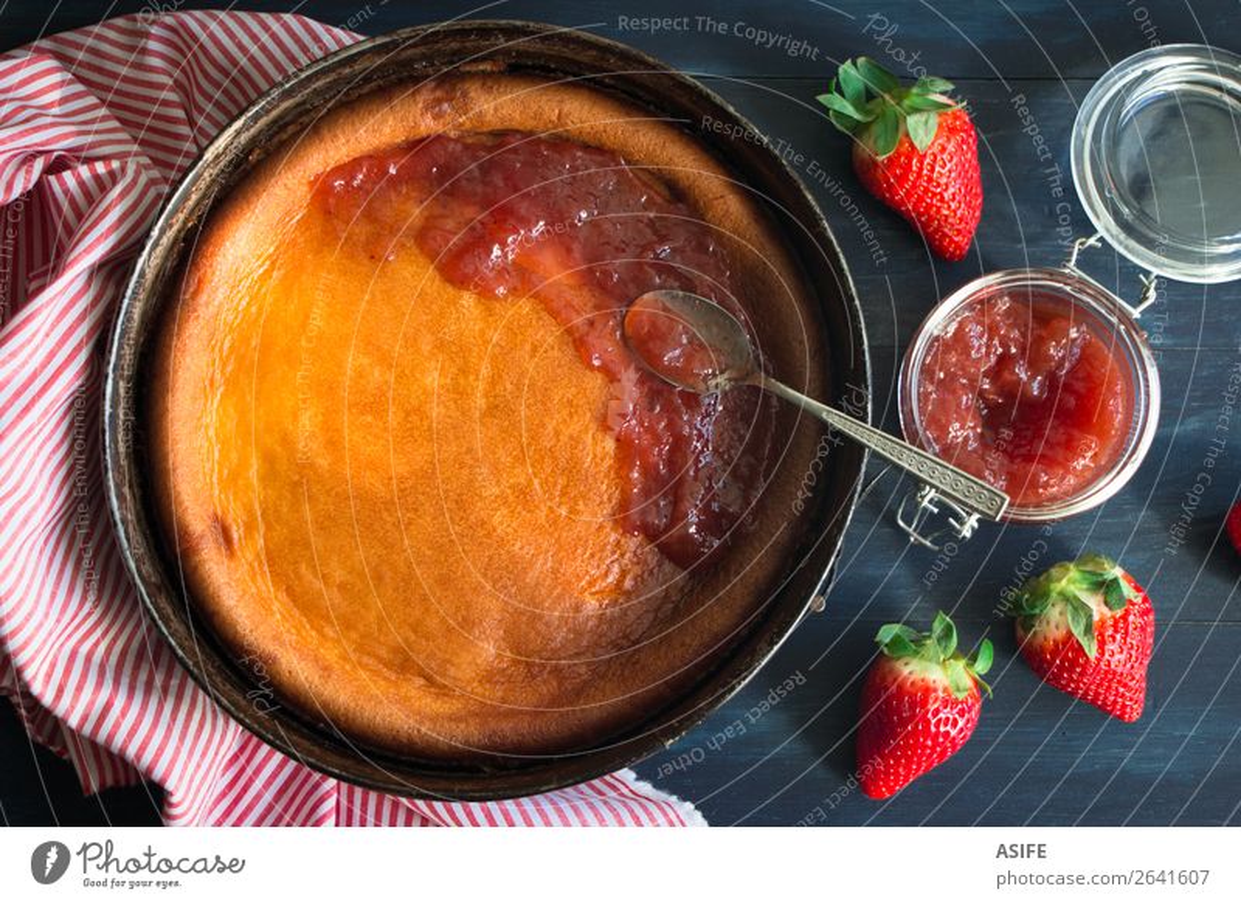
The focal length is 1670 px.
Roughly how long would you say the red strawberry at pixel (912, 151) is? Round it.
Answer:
Measured along its longest side, the red strawberry at pixel (912, 151) is about 0.07 meters.
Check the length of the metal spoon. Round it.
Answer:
Tip to tip, the metal spoon measures about 0.13 meters.
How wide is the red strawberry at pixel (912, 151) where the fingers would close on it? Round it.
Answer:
The span of the red strawberry at pixel (912, 151) from edge to edge is 0.04 meters.
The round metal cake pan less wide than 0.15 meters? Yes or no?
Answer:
No.
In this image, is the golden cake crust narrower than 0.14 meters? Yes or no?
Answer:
No.
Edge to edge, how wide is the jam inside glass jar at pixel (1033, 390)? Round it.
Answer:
In reality, the jam inside glass jar at pixel (1033, 390) is 0.08 meters wide.
